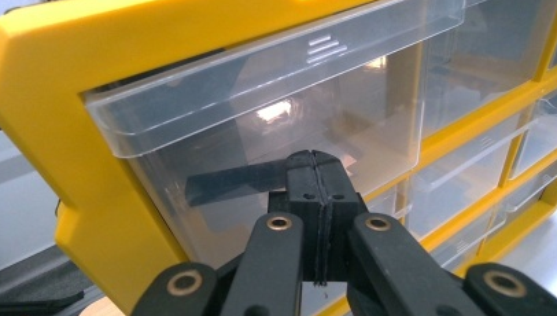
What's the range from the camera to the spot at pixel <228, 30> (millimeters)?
75 millimeters
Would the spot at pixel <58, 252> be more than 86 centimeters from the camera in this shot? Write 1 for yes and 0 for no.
1
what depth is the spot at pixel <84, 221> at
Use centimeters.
8 centimeters
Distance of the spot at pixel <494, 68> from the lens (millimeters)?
169 millimeters
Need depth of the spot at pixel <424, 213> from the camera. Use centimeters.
20 centimeters
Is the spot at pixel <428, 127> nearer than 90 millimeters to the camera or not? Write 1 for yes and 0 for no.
0
